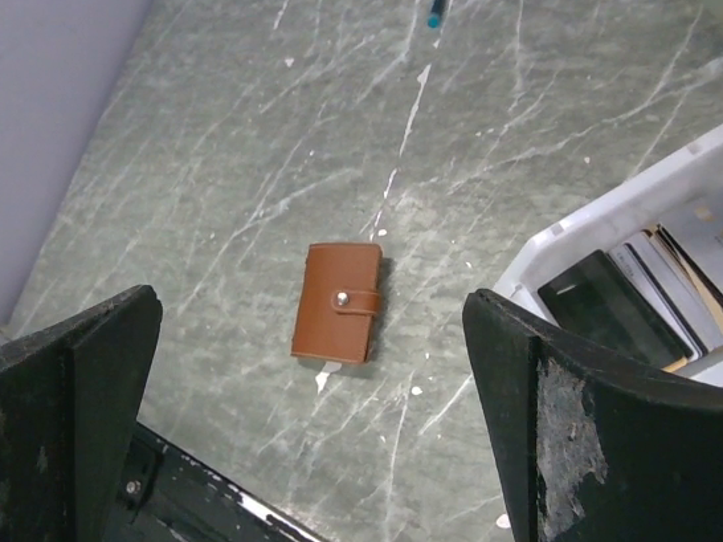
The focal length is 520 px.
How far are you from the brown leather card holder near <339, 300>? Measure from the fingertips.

0.298 m.

